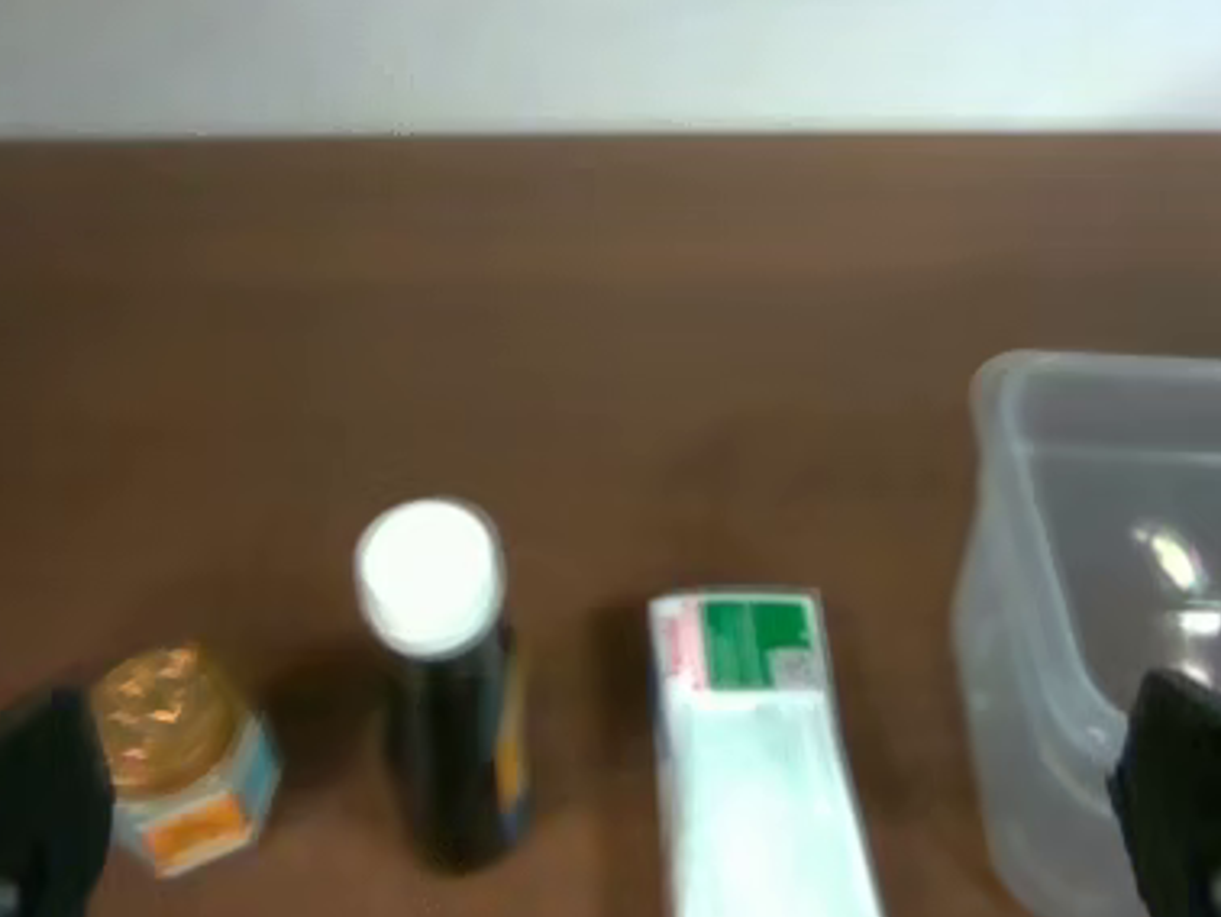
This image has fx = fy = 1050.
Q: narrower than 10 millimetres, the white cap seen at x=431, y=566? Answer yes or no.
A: no
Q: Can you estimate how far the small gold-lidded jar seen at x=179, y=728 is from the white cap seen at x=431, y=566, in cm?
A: Approximately 9.0 centimetres.
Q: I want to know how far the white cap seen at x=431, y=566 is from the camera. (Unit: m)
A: 0.232 metres.
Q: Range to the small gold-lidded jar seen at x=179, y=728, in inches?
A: Depth: 10.4 inches.
